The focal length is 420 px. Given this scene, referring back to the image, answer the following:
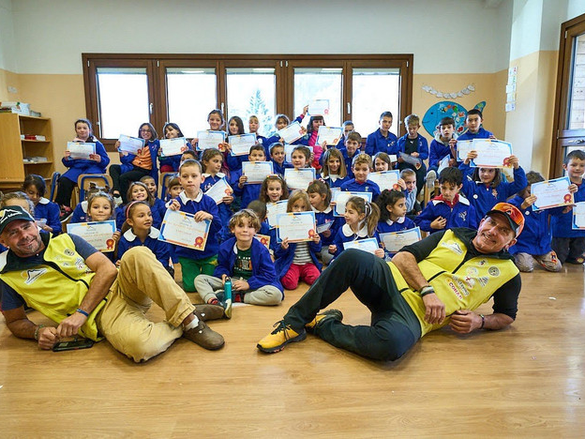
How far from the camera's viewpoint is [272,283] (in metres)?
3.01

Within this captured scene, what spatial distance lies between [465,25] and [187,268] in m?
6.54

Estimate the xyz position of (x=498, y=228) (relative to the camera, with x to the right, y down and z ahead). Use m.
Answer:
(1.04, 0.05, 2.12)

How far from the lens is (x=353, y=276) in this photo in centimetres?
208

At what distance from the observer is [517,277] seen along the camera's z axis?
7.36 ft

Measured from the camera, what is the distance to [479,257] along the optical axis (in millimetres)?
2232

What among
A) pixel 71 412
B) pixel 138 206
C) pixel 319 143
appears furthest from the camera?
pixel 319 143

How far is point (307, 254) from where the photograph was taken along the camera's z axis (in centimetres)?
350

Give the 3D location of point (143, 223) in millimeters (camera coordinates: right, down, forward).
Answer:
(-1127, 32, 3197)

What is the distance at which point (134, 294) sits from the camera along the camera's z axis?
2.29 meters

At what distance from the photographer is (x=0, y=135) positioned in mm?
6166

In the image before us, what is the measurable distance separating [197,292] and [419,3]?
6382 millimetres

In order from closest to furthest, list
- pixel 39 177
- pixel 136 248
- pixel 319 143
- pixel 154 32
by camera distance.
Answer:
pixel 136 248 < pixel 39 177 < pixel 319 143 < pixel 154 32

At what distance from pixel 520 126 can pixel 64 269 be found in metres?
6.15

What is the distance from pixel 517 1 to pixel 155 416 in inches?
278

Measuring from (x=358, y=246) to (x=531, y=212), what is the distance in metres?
1.99

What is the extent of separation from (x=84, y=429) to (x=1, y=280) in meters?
1.05

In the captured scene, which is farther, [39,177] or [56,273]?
[39,177]

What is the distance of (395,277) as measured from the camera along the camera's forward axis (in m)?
2.21

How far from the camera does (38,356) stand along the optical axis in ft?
7.24

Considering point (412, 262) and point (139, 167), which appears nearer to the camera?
point (412, 262)

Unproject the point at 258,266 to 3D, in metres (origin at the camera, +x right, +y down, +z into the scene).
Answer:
(-0.25, 0.34, 3.04)
